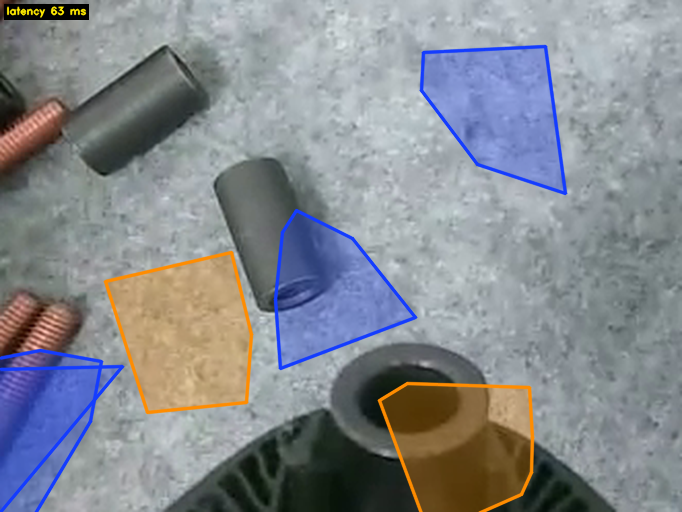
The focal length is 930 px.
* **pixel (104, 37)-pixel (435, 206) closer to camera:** pixel (435, 206)
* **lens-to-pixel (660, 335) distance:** 20.6 cm
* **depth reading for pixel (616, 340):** 20.9 cm
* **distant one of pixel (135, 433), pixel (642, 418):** pixel (135, 433)
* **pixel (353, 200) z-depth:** 23.7 cm
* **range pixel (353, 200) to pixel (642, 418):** 8.9 cm
